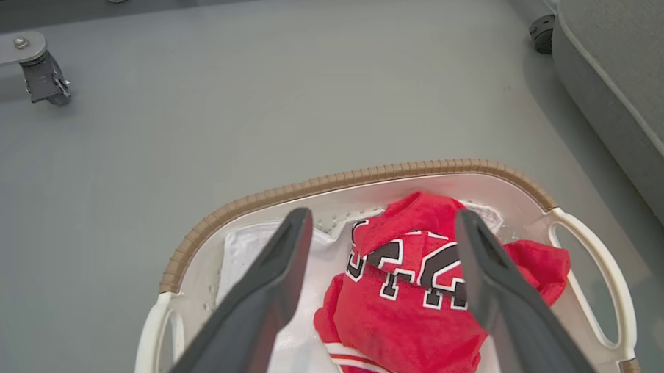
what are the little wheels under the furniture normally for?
rolling it around the floor
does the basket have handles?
yes, it does
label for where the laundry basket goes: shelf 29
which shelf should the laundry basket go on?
shelf 29
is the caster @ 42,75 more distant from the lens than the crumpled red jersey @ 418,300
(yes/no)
yes
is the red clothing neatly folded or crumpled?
crumpled
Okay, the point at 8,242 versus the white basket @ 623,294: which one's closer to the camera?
white basket @ 623,294
